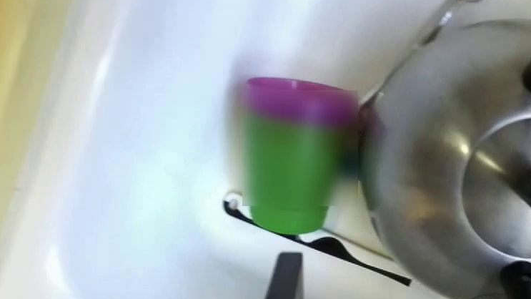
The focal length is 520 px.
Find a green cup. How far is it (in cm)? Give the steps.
Location: (300, 112)
Edge pixels: (245, 150), (341, 164)
Span in pixels = √((341 − 245)² + (164 − 150)²) = 97 px
Real span ≈ 6.7 cm
Distance = focal length × real span / span in pixels = 520 × 6.7 / 97 = 35.9 cm
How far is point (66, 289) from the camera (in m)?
0.300
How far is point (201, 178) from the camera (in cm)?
41.0
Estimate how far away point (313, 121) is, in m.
0.334
